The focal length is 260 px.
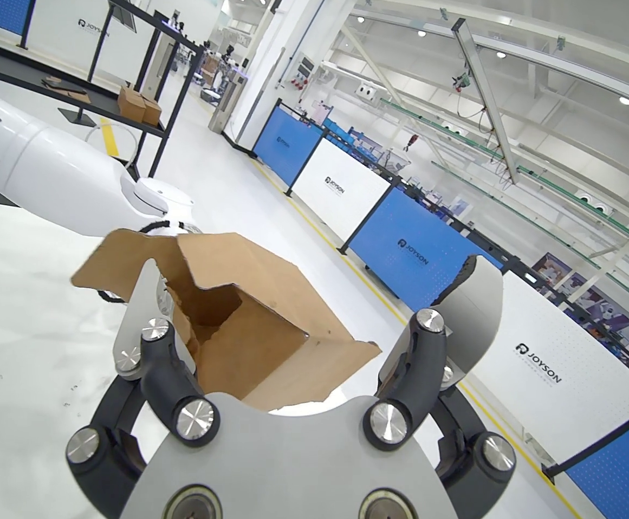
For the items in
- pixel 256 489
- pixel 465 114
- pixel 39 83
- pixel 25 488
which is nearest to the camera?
pixel 256 489

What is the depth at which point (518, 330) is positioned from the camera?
2199 mm

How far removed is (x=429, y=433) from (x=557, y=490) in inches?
53.42

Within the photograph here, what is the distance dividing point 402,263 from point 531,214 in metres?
3.23

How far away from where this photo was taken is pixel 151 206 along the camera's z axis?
0.31 meters

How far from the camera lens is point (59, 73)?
97.8 centimetres

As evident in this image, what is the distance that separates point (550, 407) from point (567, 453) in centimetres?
34.3

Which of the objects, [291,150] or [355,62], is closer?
[291,150]

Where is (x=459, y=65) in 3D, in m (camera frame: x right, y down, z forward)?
(2.405, -3.231, 4.170)

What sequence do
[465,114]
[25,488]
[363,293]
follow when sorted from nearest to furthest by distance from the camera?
[25,488] < [363,293] < [465,114]

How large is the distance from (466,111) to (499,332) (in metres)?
4.03

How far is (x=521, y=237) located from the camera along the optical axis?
4398 millimetres

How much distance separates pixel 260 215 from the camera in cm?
252.0

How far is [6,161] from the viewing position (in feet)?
0.69

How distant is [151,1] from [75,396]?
20.430ft

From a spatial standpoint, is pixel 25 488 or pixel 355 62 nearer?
pixel 25 488

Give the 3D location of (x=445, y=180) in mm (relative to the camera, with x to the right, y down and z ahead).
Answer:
(2380, -1445, 4857)

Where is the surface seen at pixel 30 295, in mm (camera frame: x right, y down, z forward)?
(-392, 51, 335)

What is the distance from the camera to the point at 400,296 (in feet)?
9.03

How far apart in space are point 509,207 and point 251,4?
19.629 ft

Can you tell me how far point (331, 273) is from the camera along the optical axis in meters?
2.47

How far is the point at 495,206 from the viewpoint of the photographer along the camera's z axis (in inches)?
180.77

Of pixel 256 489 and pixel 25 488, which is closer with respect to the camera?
pixel 256 489
